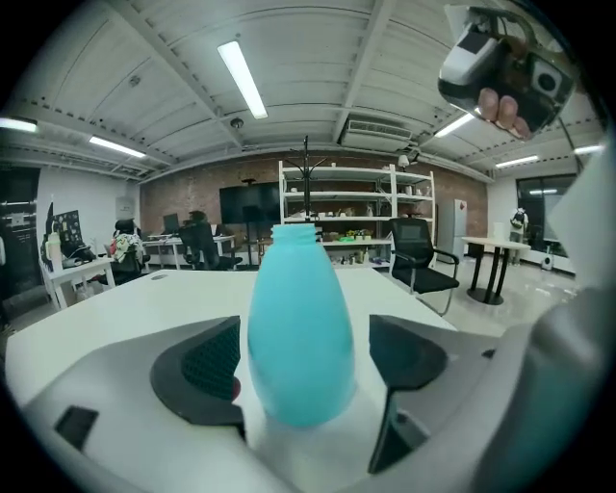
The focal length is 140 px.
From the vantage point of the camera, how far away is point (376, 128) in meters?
2.02

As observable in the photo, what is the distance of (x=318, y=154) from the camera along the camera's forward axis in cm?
278.6

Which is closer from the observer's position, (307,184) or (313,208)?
(307,184)

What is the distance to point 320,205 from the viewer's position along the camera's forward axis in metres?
2.91

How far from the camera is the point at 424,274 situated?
114.6cm

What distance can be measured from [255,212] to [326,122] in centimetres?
217.0

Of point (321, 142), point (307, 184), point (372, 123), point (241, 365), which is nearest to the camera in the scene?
point (241, 365)

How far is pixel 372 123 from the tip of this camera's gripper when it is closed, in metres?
3.00

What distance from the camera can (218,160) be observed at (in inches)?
106.22

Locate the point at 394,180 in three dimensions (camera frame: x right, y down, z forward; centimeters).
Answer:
(155.2, -117.5, 223.2)

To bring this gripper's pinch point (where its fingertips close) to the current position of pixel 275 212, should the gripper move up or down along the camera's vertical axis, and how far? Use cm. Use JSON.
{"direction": "up", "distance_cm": 67.6}

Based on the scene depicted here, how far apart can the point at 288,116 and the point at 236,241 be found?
2.64 m

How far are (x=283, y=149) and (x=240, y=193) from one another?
4.189 feet

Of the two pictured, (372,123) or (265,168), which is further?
(265,168)

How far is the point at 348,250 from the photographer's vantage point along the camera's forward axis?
2.96 m

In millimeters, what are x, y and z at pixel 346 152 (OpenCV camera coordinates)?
(846, -2029, 2767)

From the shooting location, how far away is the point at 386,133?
6.661 feet

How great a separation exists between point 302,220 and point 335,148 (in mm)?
1748

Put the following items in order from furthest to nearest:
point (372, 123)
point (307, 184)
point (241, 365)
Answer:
point (372, 123) > point (307, 184) > point (241, 365)

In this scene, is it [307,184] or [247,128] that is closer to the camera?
[307,184]

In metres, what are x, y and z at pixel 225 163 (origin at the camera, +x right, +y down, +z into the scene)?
(-1.835, -1.890, 2.784)

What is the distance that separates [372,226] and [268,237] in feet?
7.20

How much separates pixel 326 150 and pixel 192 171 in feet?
10.66

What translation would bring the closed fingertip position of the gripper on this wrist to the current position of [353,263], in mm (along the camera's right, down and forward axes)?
(851, 256, 2471)

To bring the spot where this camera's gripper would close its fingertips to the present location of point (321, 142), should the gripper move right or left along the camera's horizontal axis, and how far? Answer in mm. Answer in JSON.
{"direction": "right", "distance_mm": 304}

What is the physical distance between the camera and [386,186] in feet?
9.28

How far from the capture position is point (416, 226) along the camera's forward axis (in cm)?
131.7
